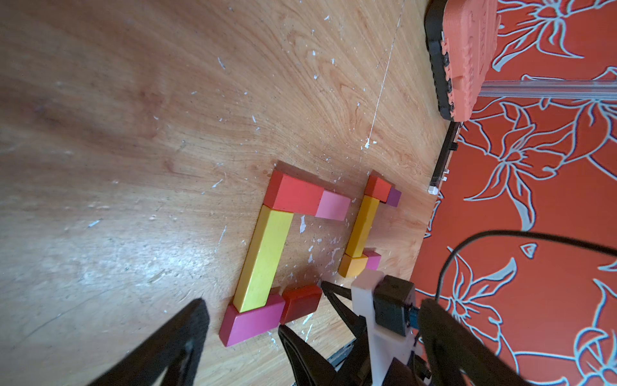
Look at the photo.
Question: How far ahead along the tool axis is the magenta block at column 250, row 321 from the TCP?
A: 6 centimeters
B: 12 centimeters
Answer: A

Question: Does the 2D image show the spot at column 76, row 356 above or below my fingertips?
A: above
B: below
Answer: B

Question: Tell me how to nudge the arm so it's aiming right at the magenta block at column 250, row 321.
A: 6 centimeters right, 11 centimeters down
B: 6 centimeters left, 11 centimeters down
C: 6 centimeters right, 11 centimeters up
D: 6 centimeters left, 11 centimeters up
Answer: B

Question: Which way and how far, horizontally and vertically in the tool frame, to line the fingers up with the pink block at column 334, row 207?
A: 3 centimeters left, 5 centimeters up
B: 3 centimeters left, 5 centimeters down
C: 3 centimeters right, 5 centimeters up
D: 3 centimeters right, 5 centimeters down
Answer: D

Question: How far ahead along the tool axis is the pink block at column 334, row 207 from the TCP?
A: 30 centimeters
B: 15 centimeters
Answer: B

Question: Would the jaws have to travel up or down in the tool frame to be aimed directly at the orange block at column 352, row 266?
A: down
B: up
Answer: A

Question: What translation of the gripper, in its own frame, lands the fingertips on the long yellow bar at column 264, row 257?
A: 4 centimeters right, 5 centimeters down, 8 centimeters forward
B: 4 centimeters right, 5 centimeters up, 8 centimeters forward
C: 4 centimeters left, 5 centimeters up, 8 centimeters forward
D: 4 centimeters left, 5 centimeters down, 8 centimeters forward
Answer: D

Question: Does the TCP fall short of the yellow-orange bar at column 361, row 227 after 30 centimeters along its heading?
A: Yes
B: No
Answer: B

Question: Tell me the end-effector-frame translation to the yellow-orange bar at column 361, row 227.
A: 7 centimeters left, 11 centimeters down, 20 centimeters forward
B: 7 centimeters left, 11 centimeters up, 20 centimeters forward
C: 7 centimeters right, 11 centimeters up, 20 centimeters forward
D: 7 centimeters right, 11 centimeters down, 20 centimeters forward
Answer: D

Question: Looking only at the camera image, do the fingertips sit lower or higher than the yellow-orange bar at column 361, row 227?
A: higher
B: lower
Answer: B

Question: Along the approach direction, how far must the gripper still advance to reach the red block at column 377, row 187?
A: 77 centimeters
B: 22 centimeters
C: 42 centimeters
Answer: B

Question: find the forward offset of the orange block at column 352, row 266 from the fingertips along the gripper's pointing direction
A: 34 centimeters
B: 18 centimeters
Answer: B

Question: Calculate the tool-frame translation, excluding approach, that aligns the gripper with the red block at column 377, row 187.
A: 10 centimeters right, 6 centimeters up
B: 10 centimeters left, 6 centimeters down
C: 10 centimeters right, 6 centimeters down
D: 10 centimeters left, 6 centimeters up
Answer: C

